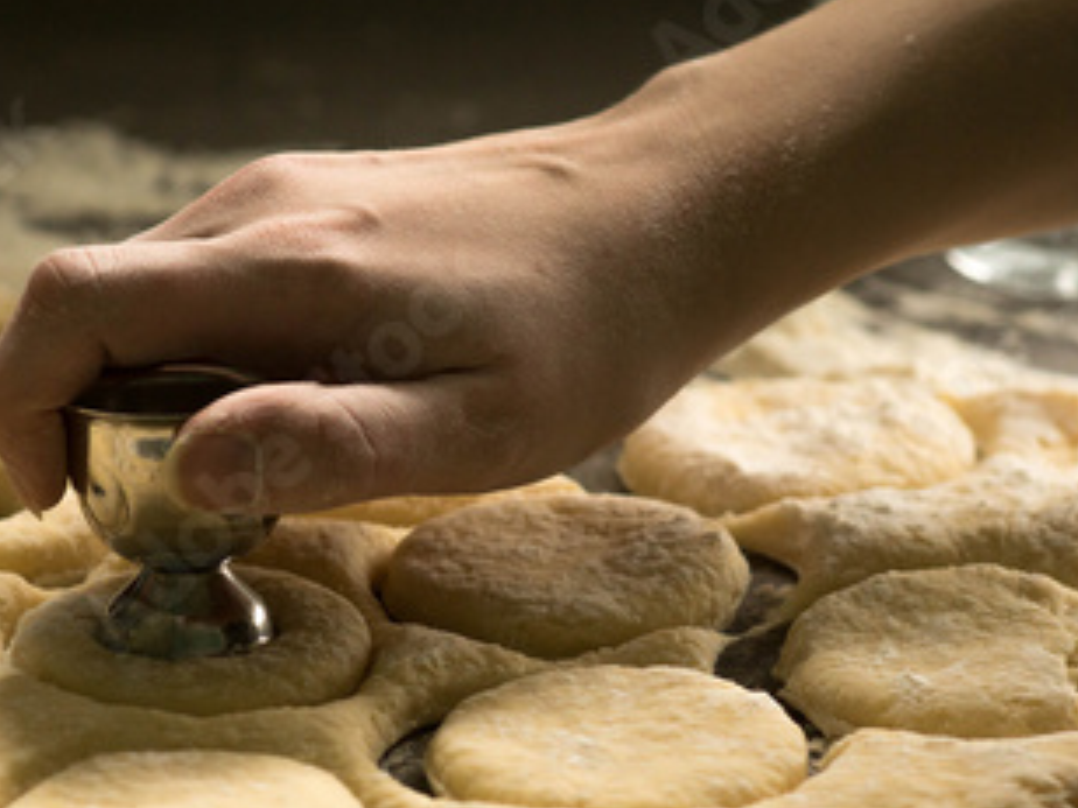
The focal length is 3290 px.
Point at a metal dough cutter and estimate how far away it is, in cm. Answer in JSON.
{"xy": [159, 522], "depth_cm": 66.7}
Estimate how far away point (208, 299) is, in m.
0.675
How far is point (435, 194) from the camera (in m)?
0.716
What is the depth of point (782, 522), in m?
0.758
